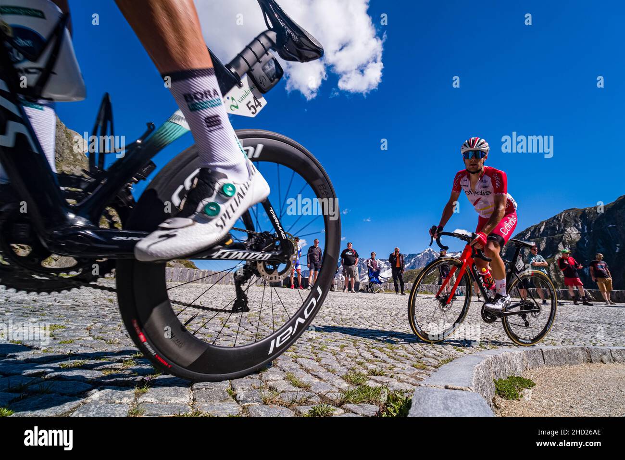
- Could you tell me how far apart the point at <183, 5> and the black bicycle tire at pixel <152, 300> really are? Answer in a sentence.
- They're about 0.739 metres apart.
- How far is the point at <147, 329> to the point at <17, 33>? Tell me briefly.
- Around 0.783 metres.
- Please tell me the depth of the point at <17, 33> as seen from the camera. Tell me briefly.
- 0.949 metres.
- Depth reading at the black bicycle tire at pixel <152, 300>? Tell me briefly.
- Roughly 1.054 metres.
